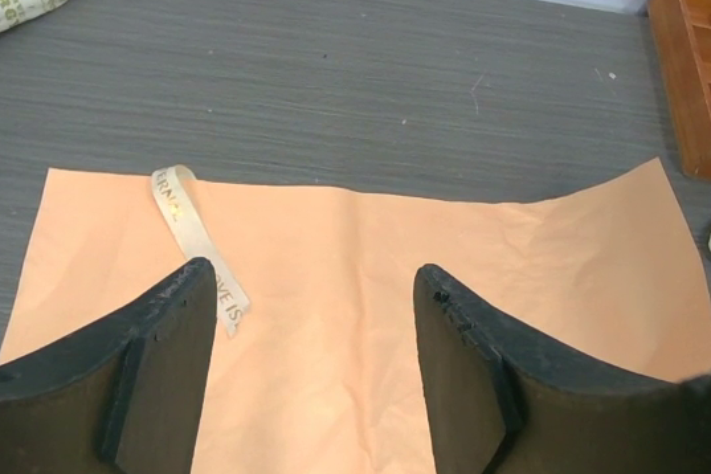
**Question:** hmm, the cream ribbon at column 171, row 197... left of my hand or right?
(a) left
(b) right
**Answer:** (a)

**Question:** How far across, left or right, is the plain orange paper sheet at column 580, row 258 from the jaws?
(a) left: 8.9 inches
(b) right: 8.9 inches
**Answer:** (b)

**Question:** Along the line the hand is pointing, how far ahead of the fingertips does the plain orange paper sheet lie?
(a) 1.7 inches
(b) 16.8 inches
(c) 7.8 inches
(d) 3.6 inches
**Answer:** (c)

**Question:** How far ahead, along the approach direction, is the cream ribbon at column 171, row 197 from the gripper fingers?
(a) 4.0 inches
(b) 19.0 inches
(c) 8.8 inches
**Answer:** (c)

